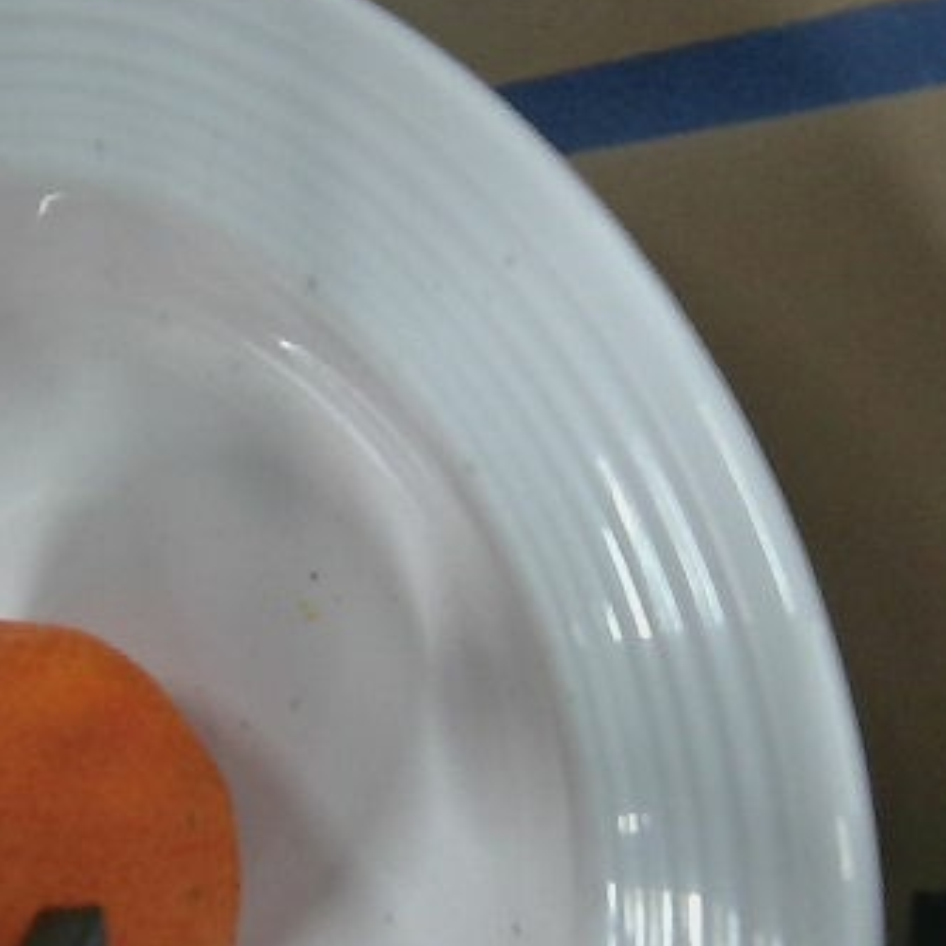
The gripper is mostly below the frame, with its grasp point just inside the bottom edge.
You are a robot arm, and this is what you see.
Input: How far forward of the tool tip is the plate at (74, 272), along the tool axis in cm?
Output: 2.0 cm
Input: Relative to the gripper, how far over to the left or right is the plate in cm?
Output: 5.5 cm to the left
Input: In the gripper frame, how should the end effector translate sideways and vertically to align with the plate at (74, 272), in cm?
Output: 5.5 cm to the left, then 8.0 cm up
